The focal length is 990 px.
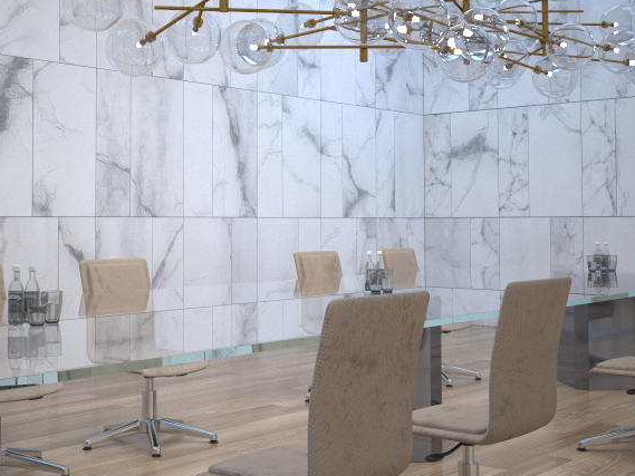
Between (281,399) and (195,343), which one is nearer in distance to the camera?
(195,343)

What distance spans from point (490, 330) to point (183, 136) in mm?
4263

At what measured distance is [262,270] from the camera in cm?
979

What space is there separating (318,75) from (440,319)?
6.97 m

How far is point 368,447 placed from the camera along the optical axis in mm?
2914

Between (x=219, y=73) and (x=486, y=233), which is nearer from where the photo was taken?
(x=219, y=73)

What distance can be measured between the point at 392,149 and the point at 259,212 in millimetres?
2416

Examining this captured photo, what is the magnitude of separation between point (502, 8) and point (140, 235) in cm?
387

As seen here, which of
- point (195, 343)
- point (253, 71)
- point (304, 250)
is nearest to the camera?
point (195, 343)

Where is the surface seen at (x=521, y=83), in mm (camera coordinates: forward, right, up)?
(11218, 2305, 1756)

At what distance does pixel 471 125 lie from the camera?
11.6m

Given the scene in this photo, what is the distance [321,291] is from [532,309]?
183cm

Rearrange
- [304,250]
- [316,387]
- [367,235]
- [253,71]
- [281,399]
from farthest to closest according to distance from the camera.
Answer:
[367,235]
[304,250]
[281,399]
[253,71]
[316,387]

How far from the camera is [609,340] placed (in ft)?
23.7

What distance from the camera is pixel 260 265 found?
9.77m

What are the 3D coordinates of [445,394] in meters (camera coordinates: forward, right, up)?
(7.03, 0.89, -1.09)

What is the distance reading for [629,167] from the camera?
34.3 ft

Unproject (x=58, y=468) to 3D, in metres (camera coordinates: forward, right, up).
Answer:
(4.67, -1.22, -1.08)

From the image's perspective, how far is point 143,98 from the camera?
856 centimetres

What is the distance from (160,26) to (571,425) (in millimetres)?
4975

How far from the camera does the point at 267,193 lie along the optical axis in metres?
9.84

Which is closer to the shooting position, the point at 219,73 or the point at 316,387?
the point at 316,387

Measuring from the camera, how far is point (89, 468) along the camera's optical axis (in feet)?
16.0
